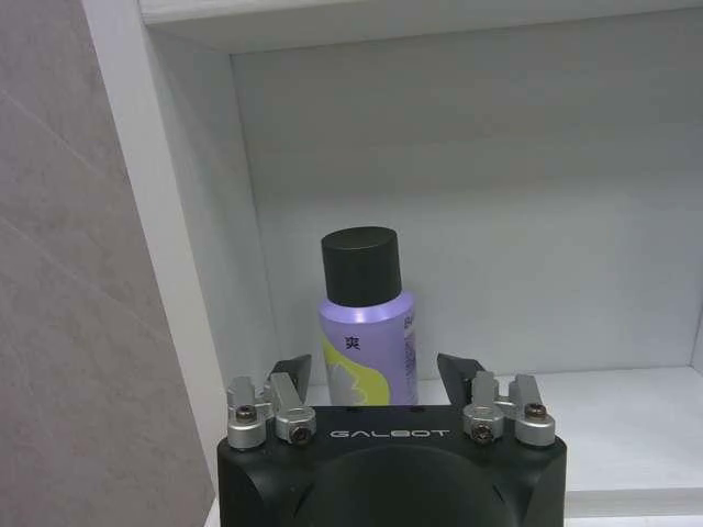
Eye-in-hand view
<question>Of the purple bottle @ (366, 328) and the cabinet shelf @ (615, 406), which one is farther from the camera?
A: the cabinet shelf
B: the purple bottle</question>
<answer>A</answer>
<question>The spot at (622, 301): more than 7.2in from the lens or not?
A: No
B: Yes</question>
<answer>B</answer>
<question>Please report the distance between the lens and the spot at (483, 219).
A: 3.5in
B: 9.9in
C: 2.1in
D: 5.9in</question>
<answer>B</answer>
<question>what is distance of the spot at (116, 312) to the camera
A: 5.9in
B: 11.4in</question>
<answer>B</answer>
<question>I want to know how far the spot at (551, 82) is from the camera.
A: 3.0in
B: 14.9in
C: 8.8in
D: 5.2in</question>
<answer>C</answer>
<question>Now find how far the purple bottle @ (366, 328) is from the cabinet shelf @ (615, 406).
A: 6.3in
B: 3.1in</question>
<answer>A</answer>
<question>Tell me how far it is between the spot at (191, 144) and the spot at (116, 312).
A: 7.0in
B: 11.1in</question>
<answer>A</answer>
